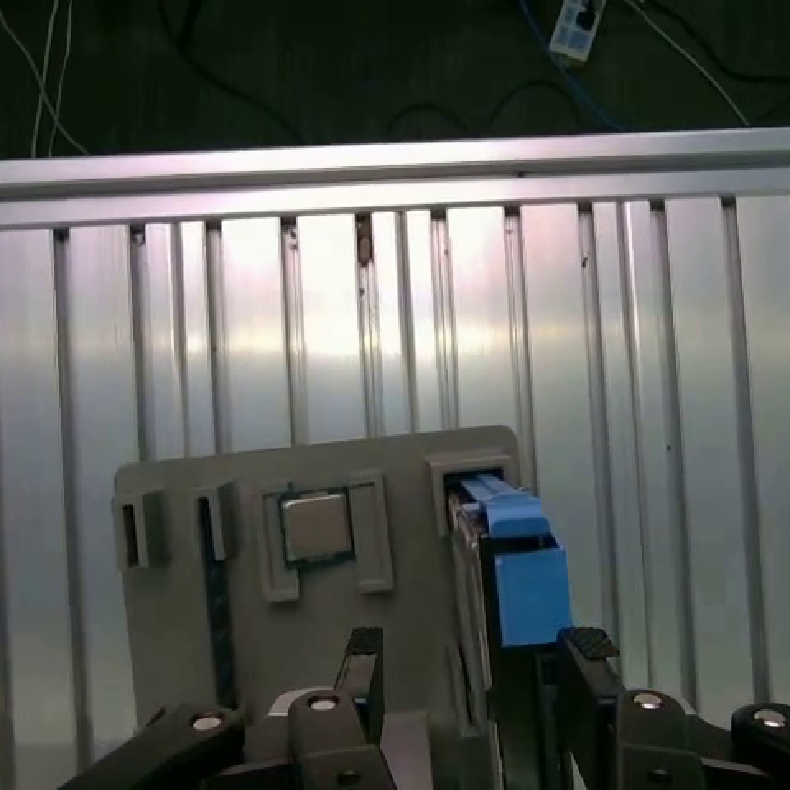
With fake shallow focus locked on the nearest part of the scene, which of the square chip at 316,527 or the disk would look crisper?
The disk.
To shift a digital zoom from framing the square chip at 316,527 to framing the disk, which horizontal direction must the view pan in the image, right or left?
Right.
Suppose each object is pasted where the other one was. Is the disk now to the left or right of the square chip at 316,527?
Left.
